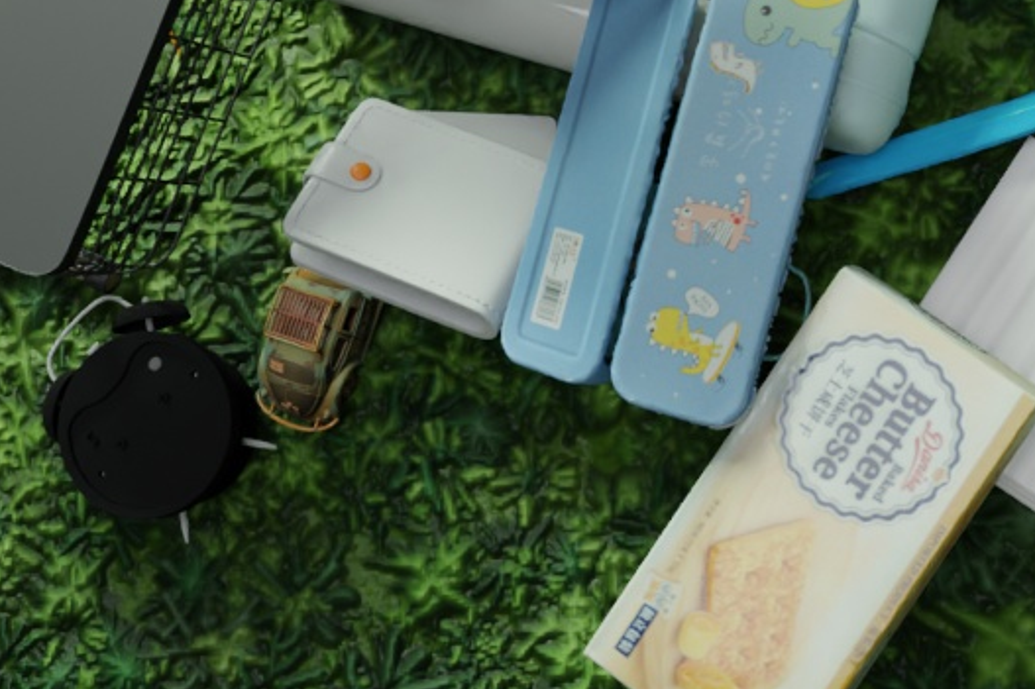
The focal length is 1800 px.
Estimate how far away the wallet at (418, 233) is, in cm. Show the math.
Edges: (308, 168), (528, 233)
Actual span ~ 10.9 cm
Span in pixels = sqrt((528 - 308)**2 + (233 - 168)**2) = 229 px
Distance from the camera = focal length * actual span / span in pixels = 1800 * 10.9 / 229 = 85.7 cm
